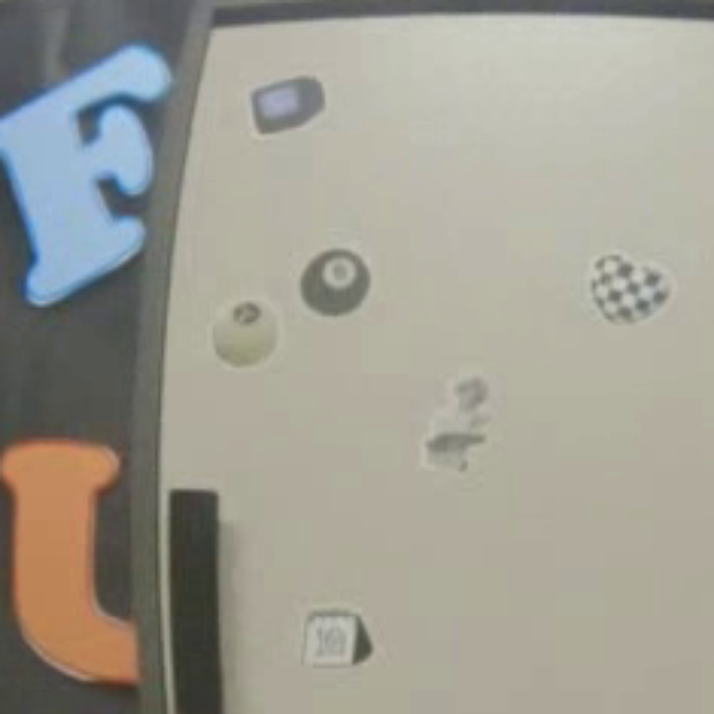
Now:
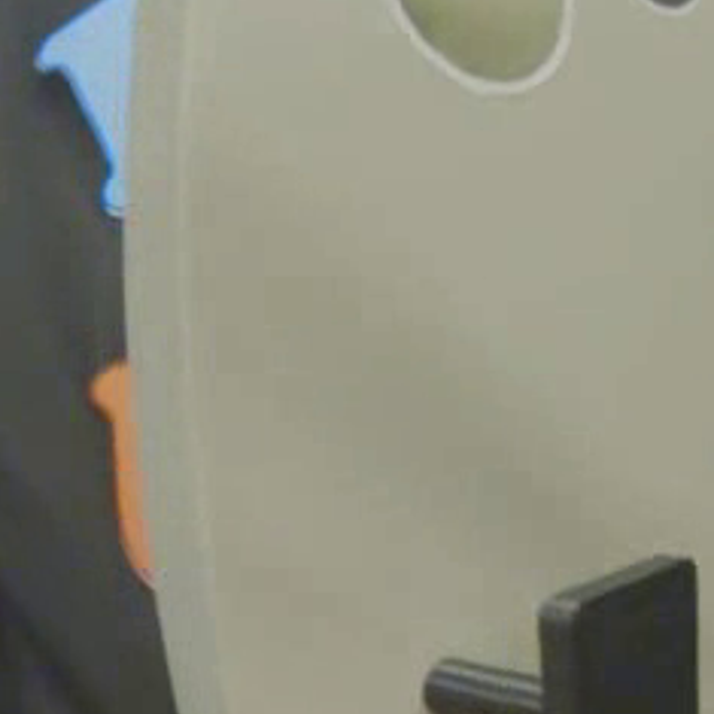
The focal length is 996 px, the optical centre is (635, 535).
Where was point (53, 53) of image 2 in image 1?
out of view
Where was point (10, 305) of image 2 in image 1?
out of view
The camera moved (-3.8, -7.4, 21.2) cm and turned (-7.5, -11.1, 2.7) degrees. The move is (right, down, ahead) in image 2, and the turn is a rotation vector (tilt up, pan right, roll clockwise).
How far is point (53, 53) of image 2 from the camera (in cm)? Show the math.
In image 1: out of view, so can't triangulate
Depth ≈ 85.2 cm
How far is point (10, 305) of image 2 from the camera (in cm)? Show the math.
In image 1: out of view, so can't triangulate
Depth ≈ 89.2 cm
